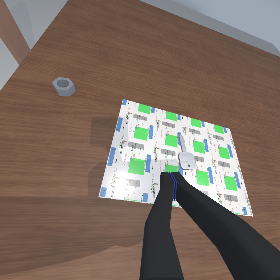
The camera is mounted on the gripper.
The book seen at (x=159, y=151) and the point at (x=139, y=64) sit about 21.6 cm from each other.
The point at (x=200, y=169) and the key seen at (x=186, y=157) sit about 3.1 cm from each other.
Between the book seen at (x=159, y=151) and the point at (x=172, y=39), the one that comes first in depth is the book seen at (x=159, y=151).
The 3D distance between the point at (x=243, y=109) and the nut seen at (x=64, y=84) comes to 41.0 cm.
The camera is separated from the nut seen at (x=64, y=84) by 18.9 cm.
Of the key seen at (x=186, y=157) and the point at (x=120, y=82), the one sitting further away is the point at (x=120, y=82).
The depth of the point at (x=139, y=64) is 26.8 cm.
